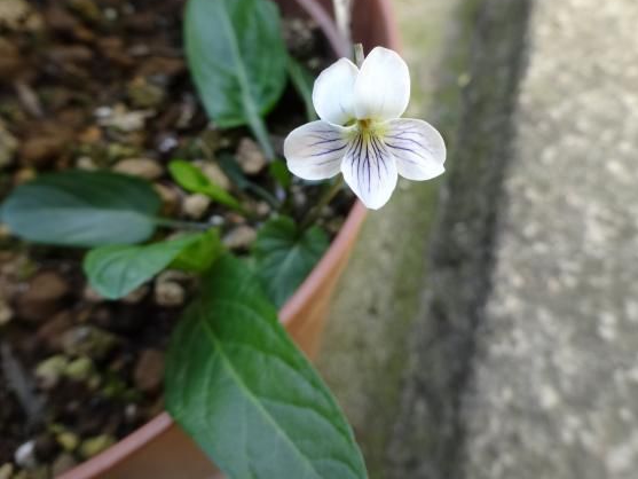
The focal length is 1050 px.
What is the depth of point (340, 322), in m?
0.228
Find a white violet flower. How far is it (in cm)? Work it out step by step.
Location: (365, 130)
Edges: (321, 72), (415, 180)
Apparent size = sqrt((415 - 321)^2 + (180 - 72)^2) = 143 px
Real size: about 2.0 cm
Distance from the camera = focal length * real size / apparent size = 1050 * 2.0 / 143 = 14.7 cm
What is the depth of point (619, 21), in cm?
24.0
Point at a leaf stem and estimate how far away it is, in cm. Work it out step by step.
Location: (322, 202)
Edges: (300, 229), (343, 177)
Apparent size = sqrt((343 - 300)^2 + (229 - 177)^2) = 67 px
Real size: about 1.1 cm
Distance from the camera = focal length * real size / apparent size = 1050 * 1.1 / 67 = 17.2 cm
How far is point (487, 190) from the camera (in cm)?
22.4
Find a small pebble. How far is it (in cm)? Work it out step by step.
Location: (88, 342)
Edges: (61, 340), (117, 343)
Apparent size = sqrt((117 - 61)^2 + (343 - 340)^2) = 56 px
Real size: about 1.0 cm
Distance from the camera = focal length * real size / apparent size = 1050 * 1.0 / 56 = 18.8 cm
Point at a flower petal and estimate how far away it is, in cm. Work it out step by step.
Location: (370, 170)
Edges: (360, 132), (379, 207)
Apparent size = sqrt((379 - 360)^2 + (207 - 132)^2) = 77 px
Real size: about 1.1 cm
Distance from the camera = focal length * real size / apparent size = 1050 * 1.1 / 77 = 15.0 cm
